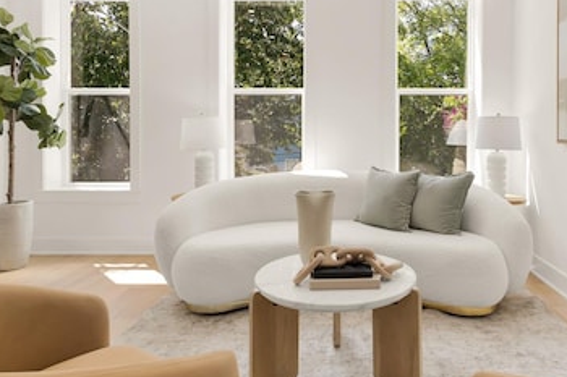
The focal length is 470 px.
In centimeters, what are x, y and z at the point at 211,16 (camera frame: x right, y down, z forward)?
(-62, -151, 411)

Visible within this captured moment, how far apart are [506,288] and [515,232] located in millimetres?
331

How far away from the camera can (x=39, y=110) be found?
13.0ft

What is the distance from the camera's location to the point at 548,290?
10.1ft

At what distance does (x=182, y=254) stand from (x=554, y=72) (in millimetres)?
2698

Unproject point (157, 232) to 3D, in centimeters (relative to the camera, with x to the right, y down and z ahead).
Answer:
(-73, 25, 303)

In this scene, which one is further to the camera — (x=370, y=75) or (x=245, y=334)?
(x=370, y=75)

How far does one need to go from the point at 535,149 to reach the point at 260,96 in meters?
2.39

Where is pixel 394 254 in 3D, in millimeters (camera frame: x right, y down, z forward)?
(655, 380, 2738)

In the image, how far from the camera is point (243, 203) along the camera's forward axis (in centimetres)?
352

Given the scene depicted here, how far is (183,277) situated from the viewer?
2876mm

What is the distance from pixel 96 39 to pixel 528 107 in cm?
385

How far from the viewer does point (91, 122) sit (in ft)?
14.9

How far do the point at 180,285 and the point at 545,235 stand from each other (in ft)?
8.23

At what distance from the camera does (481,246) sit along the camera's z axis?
105 inches

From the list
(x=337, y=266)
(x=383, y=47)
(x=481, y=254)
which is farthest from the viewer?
(x=383, y=47)

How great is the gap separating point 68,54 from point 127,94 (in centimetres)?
70

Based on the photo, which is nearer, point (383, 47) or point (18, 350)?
point (18, 350)

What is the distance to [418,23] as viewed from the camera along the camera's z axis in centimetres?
401

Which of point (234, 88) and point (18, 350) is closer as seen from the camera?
point (18, 350)

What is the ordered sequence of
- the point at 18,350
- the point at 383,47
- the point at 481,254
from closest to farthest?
the point at 18,350 → the point at 481,254 → the point at 383,47

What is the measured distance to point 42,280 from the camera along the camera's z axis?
147 inches

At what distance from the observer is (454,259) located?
2643 millimetres
